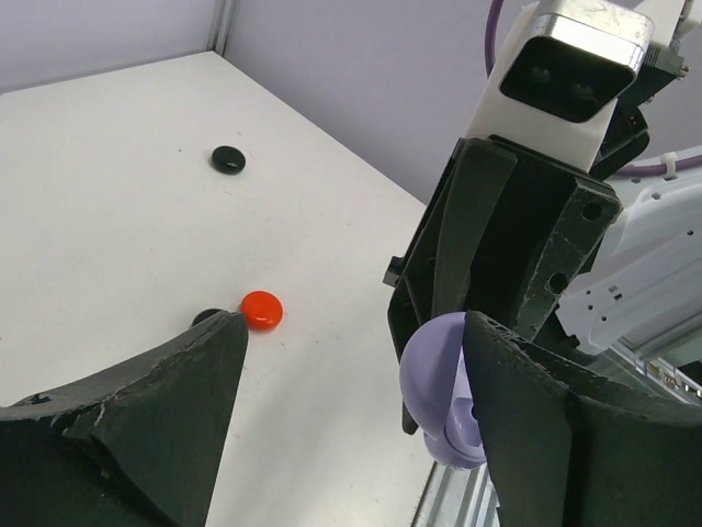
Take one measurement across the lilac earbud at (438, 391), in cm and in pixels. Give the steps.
Physical size ~ 4.8 cm
Opposite edges: (428, 322), (449, 464)
Size in pixels = sqrt((449 - 428)**2 + (464 - 322)**2) = 144 px
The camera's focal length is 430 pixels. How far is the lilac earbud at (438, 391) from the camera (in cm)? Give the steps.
Distance from the camera = focal length * physical size / size in pixels = 430 * 4.8 / 144 = 14.3 cm
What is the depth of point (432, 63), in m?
0.710
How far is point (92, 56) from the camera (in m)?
0.649
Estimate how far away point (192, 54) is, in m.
0.819
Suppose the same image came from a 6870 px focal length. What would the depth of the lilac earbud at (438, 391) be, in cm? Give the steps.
Distance from the camera = focal length * physical size / size in pixels = 6870 * 4.8 / 144 = 229.0 cm
